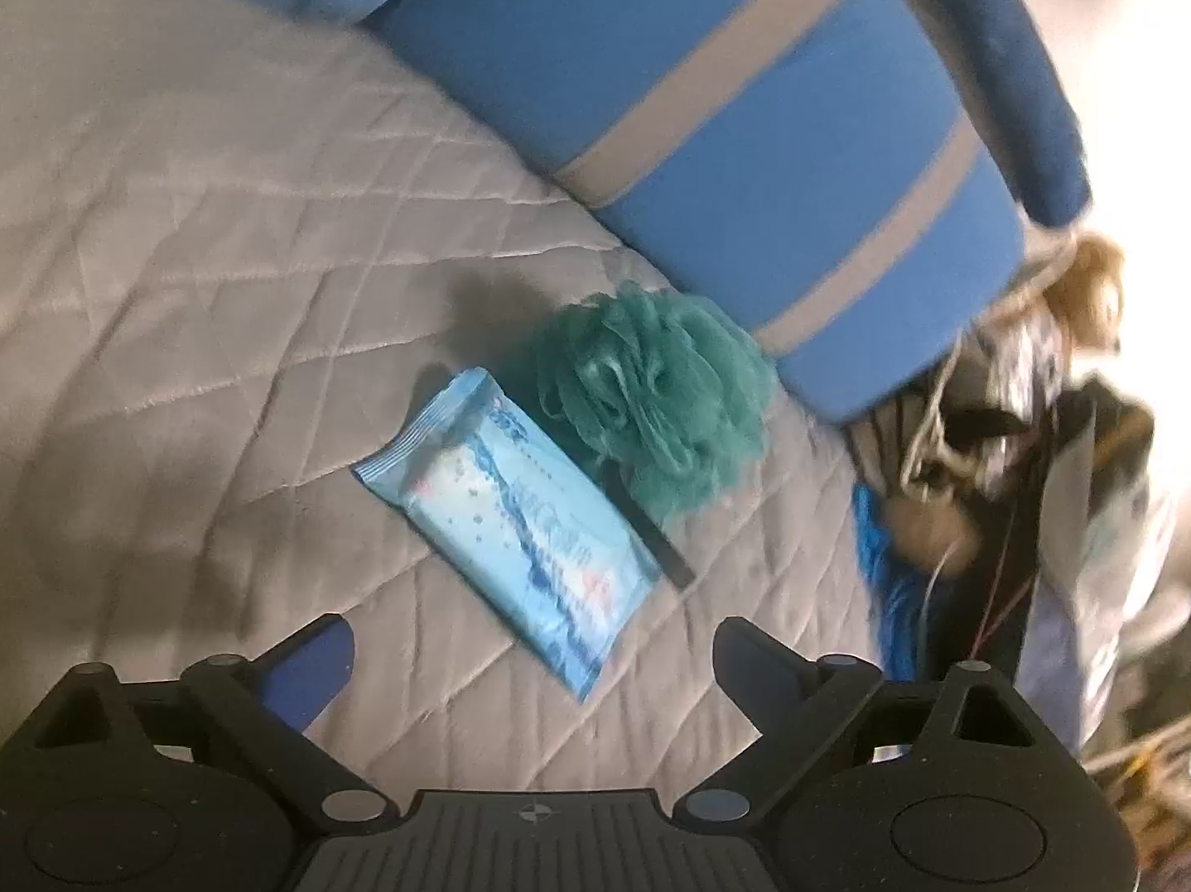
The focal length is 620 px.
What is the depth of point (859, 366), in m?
0.511
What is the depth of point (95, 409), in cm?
14.2
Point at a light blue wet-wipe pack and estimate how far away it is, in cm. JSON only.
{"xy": [481, 481], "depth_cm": 22.1}
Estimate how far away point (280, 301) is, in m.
0.206
